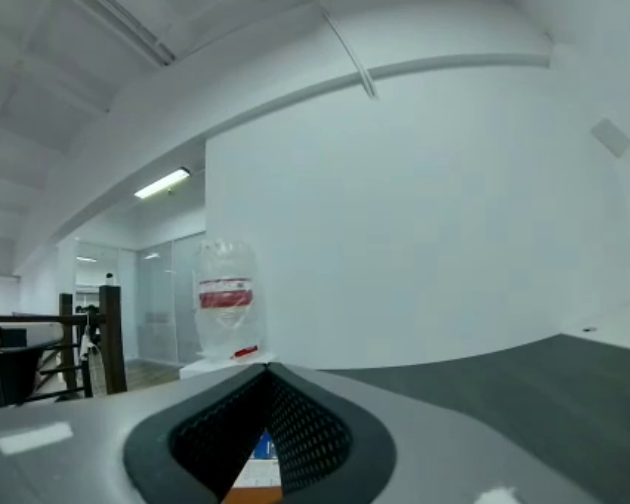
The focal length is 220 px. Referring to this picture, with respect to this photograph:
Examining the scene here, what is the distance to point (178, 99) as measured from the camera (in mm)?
1296

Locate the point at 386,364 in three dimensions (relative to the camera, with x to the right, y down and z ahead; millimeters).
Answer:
(276, 411, 782)

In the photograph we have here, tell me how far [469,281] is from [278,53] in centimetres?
153.2

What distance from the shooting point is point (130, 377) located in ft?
7.554

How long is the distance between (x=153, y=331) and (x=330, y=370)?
3.815 metres

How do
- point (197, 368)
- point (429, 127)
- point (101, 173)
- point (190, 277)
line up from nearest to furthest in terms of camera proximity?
point (197, 368) < point (429, 127) < point (101, 173) < point (190, 277)

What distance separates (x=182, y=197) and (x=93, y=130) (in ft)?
5.586

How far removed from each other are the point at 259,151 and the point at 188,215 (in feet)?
9.059

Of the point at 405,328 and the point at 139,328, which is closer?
the point at 405,328

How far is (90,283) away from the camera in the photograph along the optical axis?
281.6 centimetres

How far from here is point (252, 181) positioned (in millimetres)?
1037

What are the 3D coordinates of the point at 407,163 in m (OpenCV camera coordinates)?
(0.377, -0.353, 0.867)

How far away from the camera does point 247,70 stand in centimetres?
114.3

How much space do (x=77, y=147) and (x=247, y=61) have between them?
299.5cm

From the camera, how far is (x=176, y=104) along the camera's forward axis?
1.290 meters

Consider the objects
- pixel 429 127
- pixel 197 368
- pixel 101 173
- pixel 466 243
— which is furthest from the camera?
pixel 101 173

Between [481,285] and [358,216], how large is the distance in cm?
52.3

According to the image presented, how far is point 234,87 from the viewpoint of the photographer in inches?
45.04

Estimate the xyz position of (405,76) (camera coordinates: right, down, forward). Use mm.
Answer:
(463, -834, 915)

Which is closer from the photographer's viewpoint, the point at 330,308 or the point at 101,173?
the point at 330,308

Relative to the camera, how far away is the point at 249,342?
708 millimetres

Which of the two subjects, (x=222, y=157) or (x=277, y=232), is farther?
(x=222, y=157)

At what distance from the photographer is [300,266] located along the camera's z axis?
916mm
